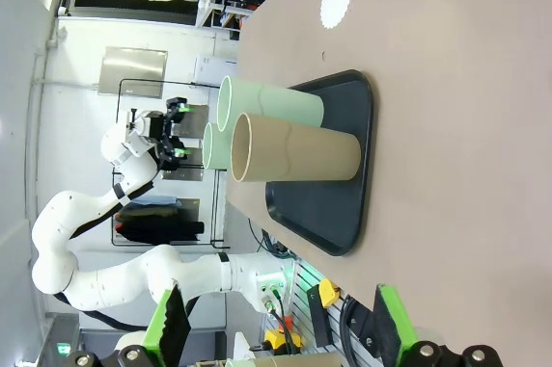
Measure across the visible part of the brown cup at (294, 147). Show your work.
Real size ≈ 7.1 cm
Opposite edges: (294, 123), (294, 180)
Apparent size = 180 - 123 = 57 px
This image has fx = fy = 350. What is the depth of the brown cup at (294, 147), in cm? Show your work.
Distance = focal length × real size / apparent size = 350 × 7.1 / 57 = 43.6 cm
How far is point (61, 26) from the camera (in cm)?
344.2
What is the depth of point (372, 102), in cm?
42.2
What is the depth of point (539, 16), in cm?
20.0
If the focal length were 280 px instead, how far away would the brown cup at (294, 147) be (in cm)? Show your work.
Distance = focal length × real size / apparent size = 280 × 7.1 / 57 = 34.9 cm
